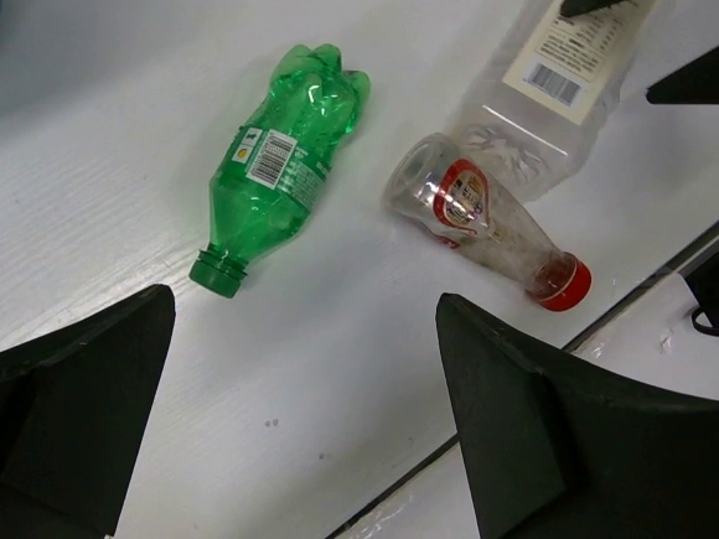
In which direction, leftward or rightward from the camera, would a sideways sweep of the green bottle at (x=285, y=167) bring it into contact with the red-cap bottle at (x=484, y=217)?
rightward
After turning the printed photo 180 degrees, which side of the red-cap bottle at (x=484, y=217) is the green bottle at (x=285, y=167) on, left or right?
right
